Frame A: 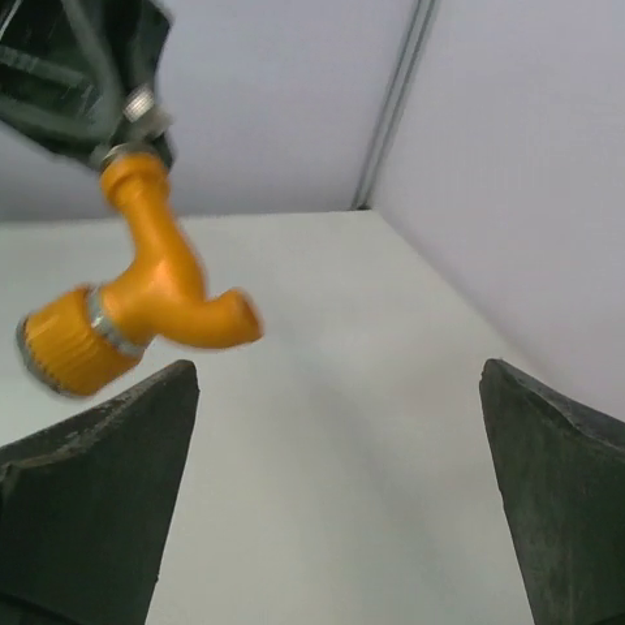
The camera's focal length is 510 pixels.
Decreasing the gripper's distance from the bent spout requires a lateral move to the left.
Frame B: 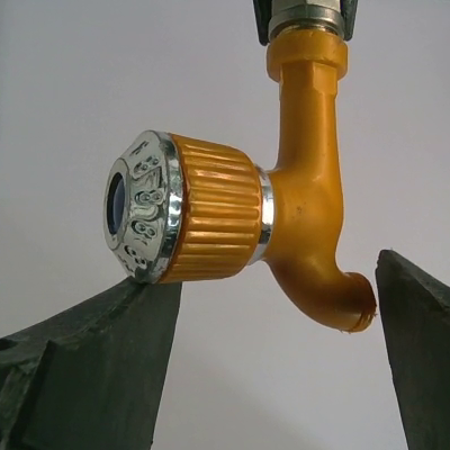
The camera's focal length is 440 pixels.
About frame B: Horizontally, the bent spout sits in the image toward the right.
